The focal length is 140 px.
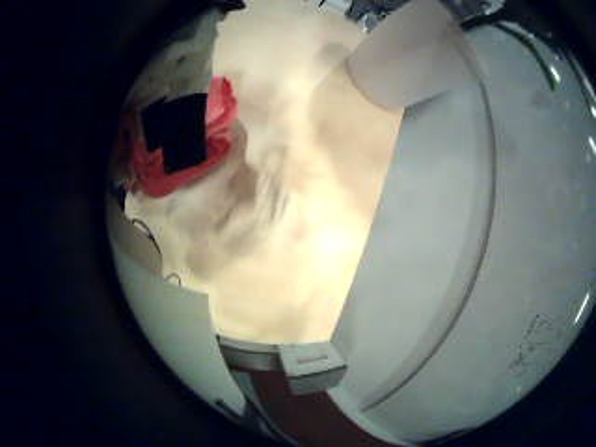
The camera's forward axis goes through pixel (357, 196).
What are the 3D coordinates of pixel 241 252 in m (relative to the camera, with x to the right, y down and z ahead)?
(-0.164, 0.078, 0.152)

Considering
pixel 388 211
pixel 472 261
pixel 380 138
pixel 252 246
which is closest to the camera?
pixel 252 246

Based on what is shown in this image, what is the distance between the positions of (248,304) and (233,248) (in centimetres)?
10.5

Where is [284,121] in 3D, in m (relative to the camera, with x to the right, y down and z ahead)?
(-0.107, -0.109, 0.173)

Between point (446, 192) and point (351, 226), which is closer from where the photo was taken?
point (351, 226)

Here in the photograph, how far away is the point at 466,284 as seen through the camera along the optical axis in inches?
15.70

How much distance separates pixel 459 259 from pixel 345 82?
686 mm

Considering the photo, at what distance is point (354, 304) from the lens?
807mm

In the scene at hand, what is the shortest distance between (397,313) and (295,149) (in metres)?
0.826

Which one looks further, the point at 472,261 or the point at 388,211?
the point at 388,211

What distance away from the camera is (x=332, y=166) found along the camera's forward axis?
22.1cm

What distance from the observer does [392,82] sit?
18.8cm

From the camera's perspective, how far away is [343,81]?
0.217 meters

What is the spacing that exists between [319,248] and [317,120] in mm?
208

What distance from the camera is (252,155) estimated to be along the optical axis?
156mm

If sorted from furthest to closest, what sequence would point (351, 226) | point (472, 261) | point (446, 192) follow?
point (446, 192) → point (472, 261) → point (351, 226)

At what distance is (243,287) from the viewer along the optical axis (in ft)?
0.490

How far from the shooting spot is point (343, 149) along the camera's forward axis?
0.230 m

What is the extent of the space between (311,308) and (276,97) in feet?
1.197

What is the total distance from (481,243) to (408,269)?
357mm

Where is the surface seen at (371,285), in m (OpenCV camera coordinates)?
(0.084, 0.542, 0.759)

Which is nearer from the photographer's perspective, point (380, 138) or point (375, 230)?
point (380, 138)

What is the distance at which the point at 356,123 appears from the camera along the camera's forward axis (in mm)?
240
